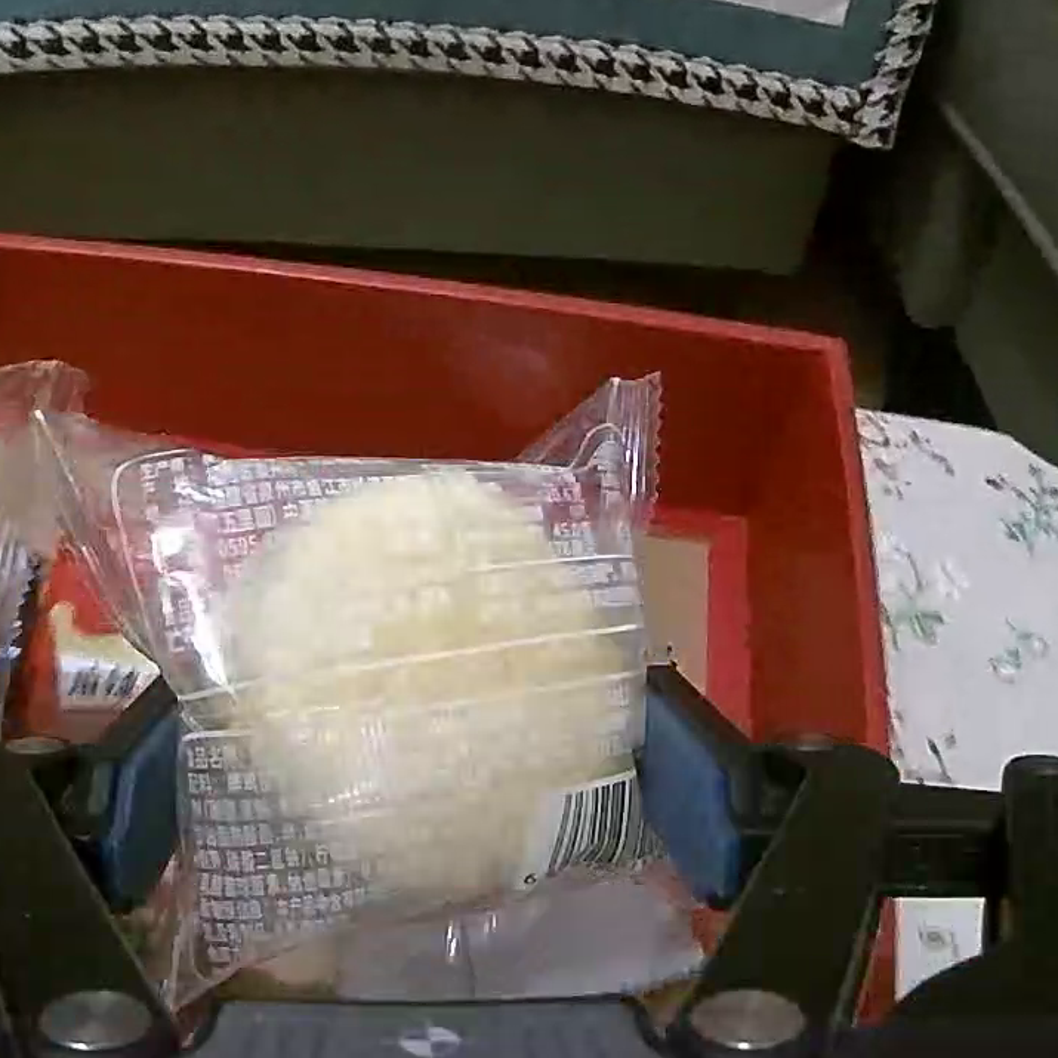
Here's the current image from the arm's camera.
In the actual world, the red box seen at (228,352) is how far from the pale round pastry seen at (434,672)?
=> around 6.7 inches
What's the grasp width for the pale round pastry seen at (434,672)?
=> around 1.8 inches
